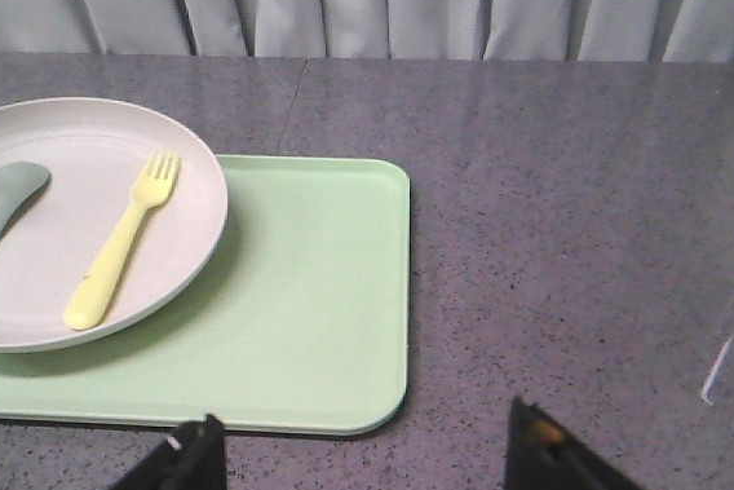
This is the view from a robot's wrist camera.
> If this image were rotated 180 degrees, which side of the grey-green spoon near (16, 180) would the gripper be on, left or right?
left
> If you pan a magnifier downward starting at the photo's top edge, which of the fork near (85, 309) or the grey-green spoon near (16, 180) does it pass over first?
the grey-green spoon
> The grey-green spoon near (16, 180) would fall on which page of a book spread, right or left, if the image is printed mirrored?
right
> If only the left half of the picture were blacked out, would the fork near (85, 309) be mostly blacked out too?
yes
